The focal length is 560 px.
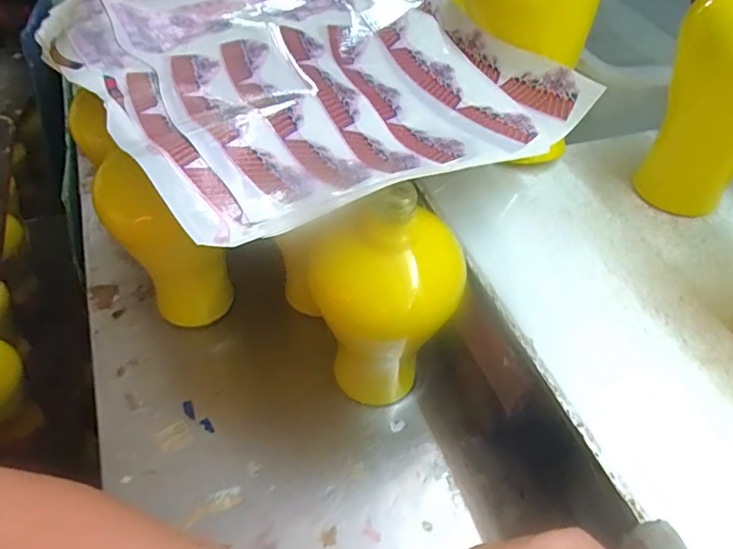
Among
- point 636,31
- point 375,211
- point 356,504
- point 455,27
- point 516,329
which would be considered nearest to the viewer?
point 375,211

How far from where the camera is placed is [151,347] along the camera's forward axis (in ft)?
1.649

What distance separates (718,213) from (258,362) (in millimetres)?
414

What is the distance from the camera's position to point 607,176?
499 millimetres

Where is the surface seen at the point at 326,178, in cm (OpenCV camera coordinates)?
(-2.5, -5.9, 34.3)

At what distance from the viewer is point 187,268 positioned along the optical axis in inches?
18.09

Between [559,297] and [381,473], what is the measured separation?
19.1 cm

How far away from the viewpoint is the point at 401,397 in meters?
0.479

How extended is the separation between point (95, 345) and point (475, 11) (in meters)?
0.433

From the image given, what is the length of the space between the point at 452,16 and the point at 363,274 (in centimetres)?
25.9

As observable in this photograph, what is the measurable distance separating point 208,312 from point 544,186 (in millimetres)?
317

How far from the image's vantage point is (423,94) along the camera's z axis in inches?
17.11

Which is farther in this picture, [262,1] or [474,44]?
[262,1]

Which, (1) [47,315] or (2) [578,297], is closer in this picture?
(2) [578,297]

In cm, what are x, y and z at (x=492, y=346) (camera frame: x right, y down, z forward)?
(8.8, 5.0, 39.3)

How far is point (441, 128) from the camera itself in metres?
0.406

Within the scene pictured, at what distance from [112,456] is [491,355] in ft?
0.977

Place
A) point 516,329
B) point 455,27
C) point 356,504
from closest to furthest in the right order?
point 516,329 < point 356,504 < point 455,27

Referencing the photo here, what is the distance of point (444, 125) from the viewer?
410 millimetres

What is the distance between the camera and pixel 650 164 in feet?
1.541

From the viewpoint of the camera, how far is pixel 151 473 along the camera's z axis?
43.0cm

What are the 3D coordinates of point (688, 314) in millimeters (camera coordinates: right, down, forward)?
(226, 28, 396)

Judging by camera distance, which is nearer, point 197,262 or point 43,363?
point 197,262
